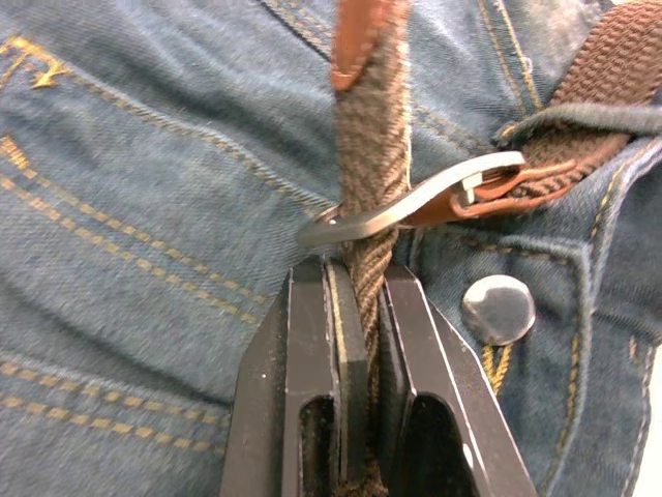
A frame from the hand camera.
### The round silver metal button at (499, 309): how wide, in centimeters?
Probably around 1.6 cm.

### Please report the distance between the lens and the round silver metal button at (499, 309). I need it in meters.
It's roughly 0.093 m from the lens.

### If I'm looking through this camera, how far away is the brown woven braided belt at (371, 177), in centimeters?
It's 7.1 cm away.

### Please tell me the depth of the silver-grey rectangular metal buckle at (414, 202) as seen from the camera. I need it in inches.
About 2.8 in from the camera.

